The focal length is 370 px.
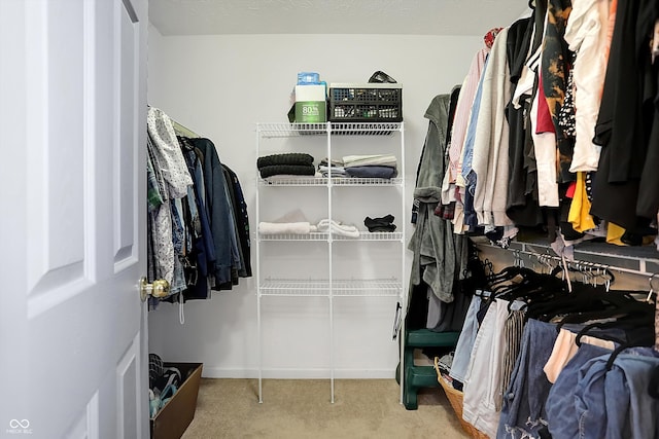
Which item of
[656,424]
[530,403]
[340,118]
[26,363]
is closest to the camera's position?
[26,363]

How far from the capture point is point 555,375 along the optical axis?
1108 mm

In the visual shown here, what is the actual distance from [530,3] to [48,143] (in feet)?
4.75

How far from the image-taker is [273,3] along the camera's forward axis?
2.18 m

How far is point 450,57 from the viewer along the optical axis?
2559 millimetres

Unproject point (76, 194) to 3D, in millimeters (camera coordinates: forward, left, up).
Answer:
(606, 418, 41)

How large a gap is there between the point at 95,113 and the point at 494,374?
5.14ft

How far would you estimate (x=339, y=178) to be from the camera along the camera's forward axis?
2.33 m

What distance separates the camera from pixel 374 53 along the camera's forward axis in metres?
2.56

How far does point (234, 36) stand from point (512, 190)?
2174mm

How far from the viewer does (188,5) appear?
220 cm

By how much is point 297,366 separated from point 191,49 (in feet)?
7.67

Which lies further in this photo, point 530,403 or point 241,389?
point 241,389

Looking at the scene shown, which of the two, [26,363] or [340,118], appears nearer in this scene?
[26,363]

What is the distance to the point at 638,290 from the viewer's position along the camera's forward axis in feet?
3.97

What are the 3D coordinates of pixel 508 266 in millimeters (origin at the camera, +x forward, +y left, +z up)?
(1995, -972, -258)

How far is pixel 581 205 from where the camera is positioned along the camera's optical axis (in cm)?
94

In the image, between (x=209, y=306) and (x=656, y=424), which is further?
(x=209, y=306)

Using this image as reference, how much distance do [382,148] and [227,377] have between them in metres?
1.94

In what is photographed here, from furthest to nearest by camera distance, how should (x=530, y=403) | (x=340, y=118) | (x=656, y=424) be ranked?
(x=340, y=118), (x=530, y=403), (x=656, y=424)

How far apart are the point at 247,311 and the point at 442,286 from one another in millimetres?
1344

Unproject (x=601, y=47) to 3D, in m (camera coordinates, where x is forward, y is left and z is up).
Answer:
(0.87, -0.65, 0.41)

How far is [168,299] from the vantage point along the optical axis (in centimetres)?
189
